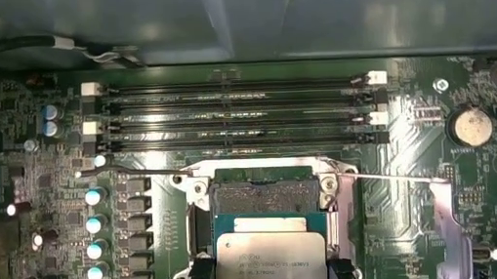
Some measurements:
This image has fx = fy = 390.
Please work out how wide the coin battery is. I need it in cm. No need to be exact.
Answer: 2 cm
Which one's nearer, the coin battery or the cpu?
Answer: The cpu
